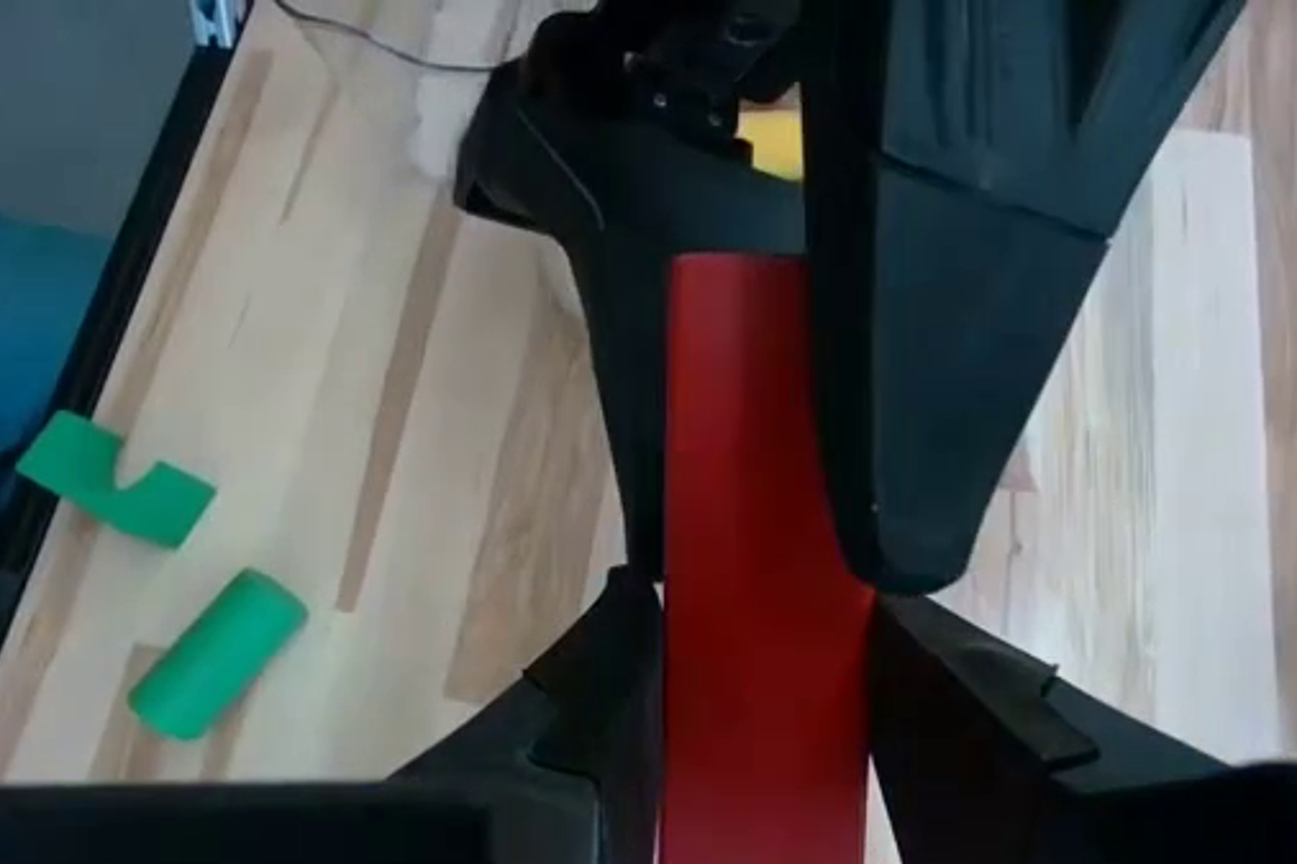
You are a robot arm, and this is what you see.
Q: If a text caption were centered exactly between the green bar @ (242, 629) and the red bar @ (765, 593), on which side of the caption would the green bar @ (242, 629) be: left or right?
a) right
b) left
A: b
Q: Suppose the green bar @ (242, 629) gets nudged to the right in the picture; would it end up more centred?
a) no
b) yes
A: b
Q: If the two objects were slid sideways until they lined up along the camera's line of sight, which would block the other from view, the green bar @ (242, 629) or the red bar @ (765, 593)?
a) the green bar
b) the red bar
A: b
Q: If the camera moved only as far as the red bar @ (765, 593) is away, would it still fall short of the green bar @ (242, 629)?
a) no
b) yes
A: b
